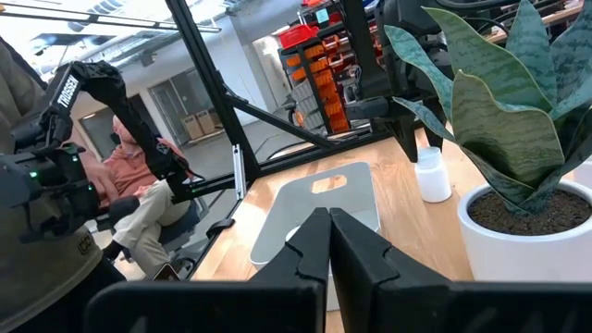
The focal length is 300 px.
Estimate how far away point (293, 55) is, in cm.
278.4
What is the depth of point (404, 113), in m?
0.371
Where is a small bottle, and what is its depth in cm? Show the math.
Position in the image: (430, 171)
Edges: (425, 148), (438, 202)
Apparent size = sqrt((438 - 425)^2 + (202 - 148)^2) = 56 px
Actual size ≈ 7.8 cm
Distance = focal length * actual size / apparent size = 300 * 7.8 / 56 = 41.8 cm
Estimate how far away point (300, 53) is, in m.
2.691
